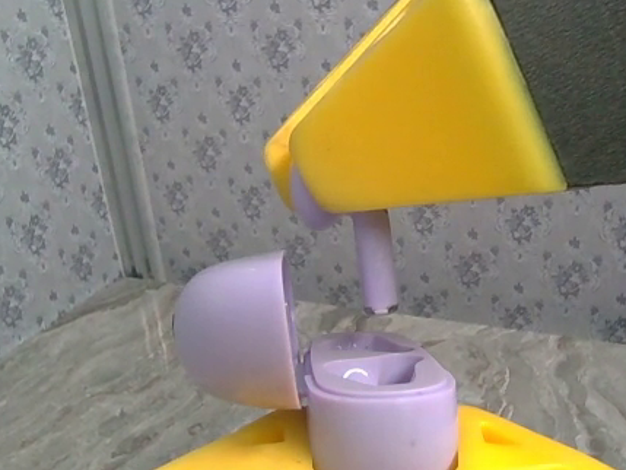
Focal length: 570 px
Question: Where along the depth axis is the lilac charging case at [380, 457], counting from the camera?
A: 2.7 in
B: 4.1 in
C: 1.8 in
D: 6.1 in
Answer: A

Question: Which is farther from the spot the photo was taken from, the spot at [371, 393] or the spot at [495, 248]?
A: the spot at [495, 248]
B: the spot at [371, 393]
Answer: A

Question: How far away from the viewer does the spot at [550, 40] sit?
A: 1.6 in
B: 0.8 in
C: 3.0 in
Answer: C

